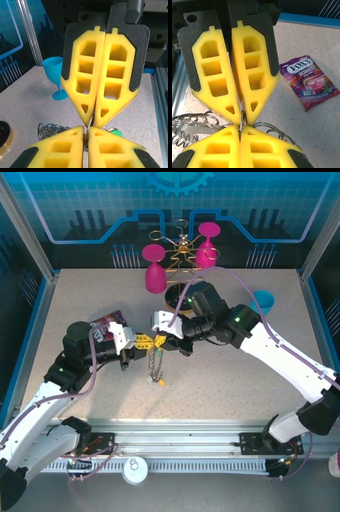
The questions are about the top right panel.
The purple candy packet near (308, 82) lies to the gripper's right.
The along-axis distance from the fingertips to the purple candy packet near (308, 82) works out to 319 mm.
